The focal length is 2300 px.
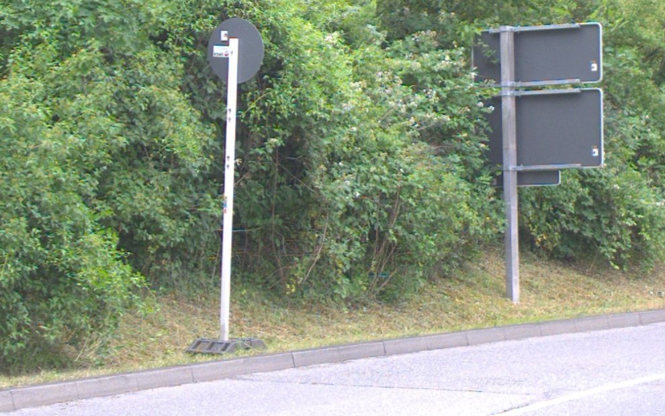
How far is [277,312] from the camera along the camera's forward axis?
24.4 m

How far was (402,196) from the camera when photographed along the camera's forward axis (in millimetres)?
27281

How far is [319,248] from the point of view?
25905 mm

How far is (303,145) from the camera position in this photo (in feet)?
85.6

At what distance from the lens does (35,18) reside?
820 inches

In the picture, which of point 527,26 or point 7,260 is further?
point 527,26

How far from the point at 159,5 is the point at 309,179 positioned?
5.53 meters

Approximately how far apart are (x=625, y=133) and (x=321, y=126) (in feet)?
38.6

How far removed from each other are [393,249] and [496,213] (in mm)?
1631

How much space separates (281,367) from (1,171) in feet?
10.6

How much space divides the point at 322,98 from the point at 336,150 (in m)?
0.56

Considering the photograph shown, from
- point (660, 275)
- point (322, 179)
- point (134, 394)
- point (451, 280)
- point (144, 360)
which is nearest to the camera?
point (134, 394)

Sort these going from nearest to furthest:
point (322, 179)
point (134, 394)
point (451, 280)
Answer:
point (134, 394), point (322, 179), point (451, 280)

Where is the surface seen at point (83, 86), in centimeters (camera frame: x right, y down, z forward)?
(-210, -102, 1938)

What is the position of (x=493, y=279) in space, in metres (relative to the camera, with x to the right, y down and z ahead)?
(2.08, 0.92, 29.82)

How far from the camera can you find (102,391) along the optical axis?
17119 millimetres

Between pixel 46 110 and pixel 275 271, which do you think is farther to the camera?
pixel 275 271

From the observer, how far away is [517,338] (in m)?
25.0

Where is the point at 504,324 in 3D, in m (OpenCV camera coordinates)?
(1.90, 1.28, 25.54)

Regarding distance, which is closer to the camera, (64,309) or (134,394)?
(134,394)

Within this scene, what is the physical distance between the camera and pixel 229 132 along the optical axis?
22.8m

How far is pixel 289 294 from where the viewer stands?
25.4 meters

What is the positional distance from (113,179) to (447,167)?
665cm
